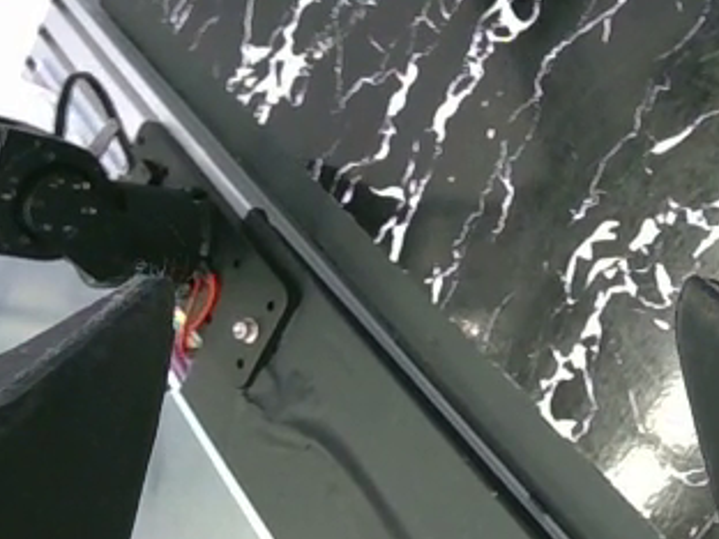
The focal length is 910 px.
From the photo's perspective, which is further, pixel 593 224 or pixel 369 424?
pixel 369 424

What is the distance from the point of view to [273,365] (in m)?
0.509

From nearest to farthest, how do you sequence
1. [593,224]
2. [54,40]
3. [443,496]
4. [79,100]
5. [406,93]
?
[593,224], [443,496], [406,93], [79,100], [54,40]

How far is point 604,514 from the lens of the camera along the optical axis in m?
0.363

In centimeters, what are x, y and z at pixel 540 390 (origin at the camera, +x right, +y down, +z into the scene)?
(7.7, 5.1, 38.6)

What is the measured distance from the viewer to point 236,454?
52.4cm

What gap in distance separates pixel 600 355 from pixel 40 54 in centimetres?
57.3

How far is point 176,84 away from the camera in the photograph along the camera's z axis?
1.997 ft

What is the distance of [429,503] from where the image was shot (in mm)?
424

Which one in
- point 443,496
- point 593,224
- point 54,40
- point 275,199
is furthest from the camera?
point 54,40

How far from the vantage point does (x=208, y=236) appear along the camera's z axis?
543 mm

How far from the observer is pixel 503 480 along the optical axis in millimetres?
399

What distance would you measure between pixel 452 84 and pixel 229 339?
200 millimetres

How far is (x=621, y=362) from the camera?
1.178ft

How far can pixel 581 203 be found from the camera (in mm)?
376

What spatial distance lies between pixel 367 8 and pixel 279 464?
0.249 m

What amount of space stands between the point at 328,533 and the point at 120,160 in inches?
12.22

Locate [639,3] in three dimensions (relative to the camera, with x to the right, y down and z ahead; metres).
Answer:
(0.117, -0.111, 0.360)

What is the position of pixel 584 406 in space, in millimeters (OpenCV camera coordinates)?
(92, 56, 370)

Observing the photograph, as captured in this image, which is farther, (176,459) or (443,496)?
(176,459)

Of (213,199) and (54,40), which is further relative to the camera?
(54,40)

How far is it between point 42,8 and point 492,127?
487 millimetres

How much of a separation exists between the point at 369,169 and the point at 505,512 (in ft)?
0.599
